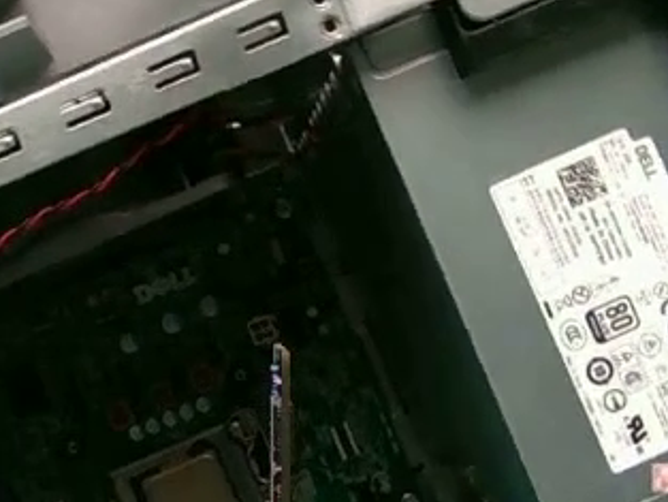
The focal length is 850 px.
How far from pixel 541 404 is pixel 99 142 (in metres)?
0.12

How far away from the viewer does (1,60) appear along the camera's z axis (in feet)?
1.07

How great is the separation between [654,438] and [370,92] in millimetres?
110

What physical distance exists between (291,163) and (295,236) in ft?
0.10

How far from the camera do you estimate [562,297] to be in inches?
8.51

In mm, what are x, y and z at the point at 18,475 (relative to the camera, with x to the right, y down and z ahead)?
(-129, 92, 329)

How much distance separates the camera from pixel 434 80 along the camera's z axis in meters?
0.21

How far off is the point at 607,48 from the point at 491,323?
0.241 feet

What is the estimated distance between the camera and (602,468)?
0.705 feet

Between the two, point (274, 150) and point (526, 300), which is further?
point (274, 150)

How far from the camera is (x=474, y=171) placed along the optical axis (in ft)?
0.70

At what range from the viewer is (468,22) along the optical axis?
0.21 m

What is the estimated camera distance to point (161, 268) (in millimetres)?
343

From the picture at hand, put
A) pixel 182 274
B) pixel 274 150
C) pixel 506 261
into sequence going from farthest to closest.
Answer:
pixel 182 274, pixel 274 150, pixel 506 261

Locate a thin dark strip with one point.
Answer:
(280, 466)

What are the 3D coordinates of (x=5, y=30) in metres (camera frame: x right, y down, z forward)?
(-0.124, -0.083, 0.313)

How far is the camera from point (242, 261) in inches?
13.66

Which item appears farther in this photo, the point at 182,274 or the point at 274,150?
the point at 182,274
